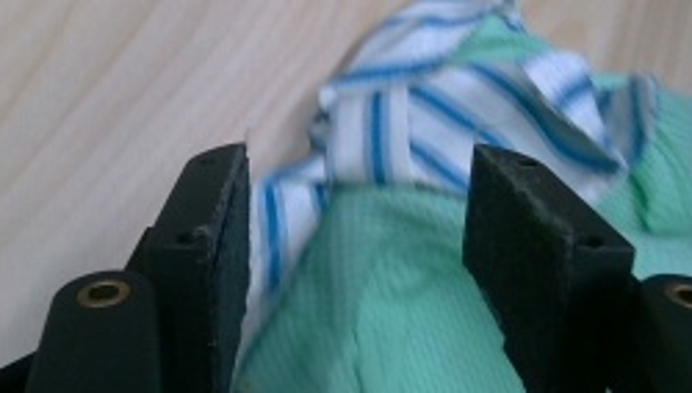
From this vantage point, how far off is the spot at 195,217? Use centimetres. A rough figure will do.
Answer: About 8 cm from the camera.
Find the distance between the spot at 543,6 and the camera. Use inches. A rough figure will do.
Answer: 8 in from the camera.
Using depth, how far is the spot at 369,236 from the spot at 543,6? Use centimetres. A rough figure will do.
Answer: Around 11 cm, point to point.
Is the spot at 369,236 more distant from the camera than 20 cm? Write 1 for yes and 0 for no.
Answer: 0
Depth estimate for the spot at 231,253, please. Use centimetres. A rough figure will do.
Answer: Maybe 9 cm.
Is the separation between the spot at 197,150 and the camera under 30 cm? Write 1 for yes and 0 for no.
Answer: 1
